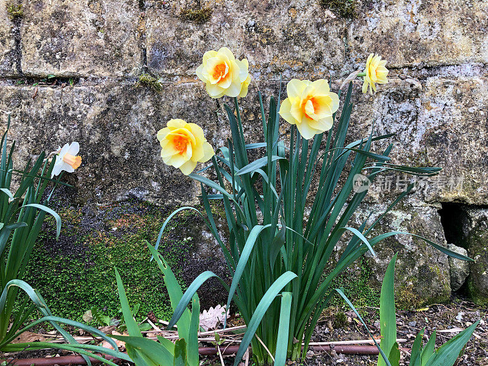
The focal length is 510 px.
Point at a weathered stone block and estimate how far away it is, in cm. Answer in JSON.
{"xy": [412, 254], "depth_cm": 84.2}
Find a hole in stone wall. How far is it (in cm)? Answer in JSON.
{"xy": [453, 222], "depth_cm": 90.3}
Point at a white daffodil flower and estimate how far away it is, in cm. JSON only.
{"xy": [67, 158], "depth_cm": 73.8}
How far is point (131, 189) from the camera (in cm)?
83.4
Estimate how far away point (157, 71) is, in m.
0.833
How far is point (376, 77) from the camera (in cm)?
62.3
